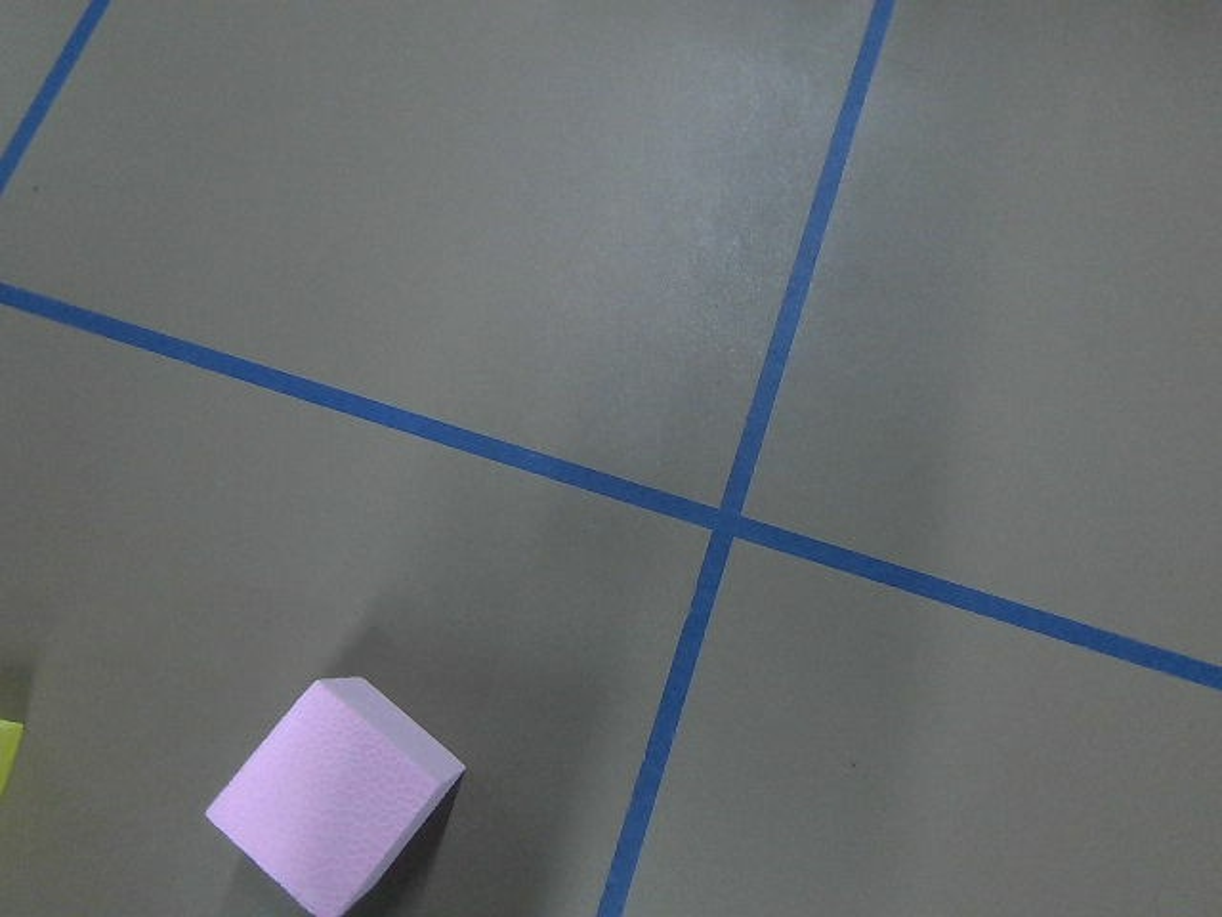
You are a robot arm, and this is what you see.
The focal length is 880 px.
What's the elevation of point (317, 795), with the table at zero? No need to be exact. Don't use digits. Seven centimetres
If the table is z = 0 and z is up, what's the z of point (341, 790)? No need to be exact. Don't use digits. Seven centimetres
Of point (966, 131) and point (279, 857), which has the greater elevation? Point (279, 857)
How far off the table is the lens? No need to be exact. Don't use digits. Forty centimetres
